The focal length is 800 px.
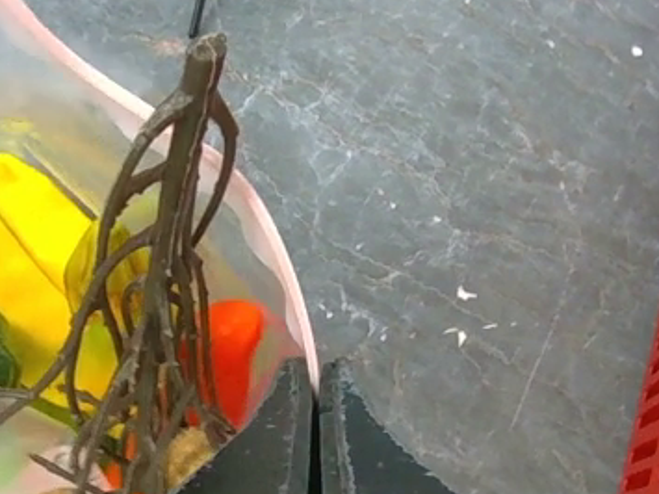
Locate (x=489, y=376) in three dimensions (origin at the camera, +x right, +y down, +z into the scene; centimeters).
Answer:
(8.5, 6.9, 42.6)

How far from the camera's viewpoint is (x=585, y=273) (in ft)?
1.48

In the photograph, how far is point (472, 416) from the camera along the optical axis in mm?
417

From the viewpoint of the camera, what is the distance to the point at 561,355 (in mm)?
432

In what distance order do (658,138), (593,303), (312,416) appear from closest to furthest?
(312,416) → (593,303) → (658,138)

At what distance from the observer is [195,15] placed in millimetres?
493

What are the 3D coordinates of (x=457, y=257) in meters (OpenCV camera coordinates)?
(0.072, 0.006, 0.450)

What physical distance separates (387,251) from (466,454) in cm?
11.8

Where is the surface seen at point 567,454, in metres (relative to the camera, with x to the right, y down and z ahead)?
(0.124, 0.108, 0.412)

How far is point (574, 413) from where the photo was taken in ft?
1.38

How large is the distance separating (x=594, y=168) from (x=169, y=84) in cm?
25.6

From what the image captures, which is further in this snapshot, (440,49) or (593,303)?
(440,49)

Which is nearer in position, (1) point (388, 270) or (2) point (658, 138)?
(1) point (388, 270)

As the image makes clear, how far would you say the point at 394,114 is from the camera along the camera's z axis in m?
0.48

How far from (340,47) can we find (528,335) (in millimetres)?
207

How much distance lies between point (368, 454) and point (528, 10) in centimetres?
47.3

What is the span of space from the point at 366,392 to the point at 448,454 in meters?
0.05

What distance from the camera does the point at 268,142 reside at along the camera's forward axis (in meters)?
0.47

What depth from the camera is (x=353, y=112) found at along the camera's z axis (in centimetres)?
48.1

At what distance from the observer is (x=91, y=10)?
0.50 meters

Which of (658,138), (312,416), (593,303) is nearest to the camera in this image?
(312,416)

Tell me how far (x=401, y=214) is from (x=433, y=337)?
73 millimetres
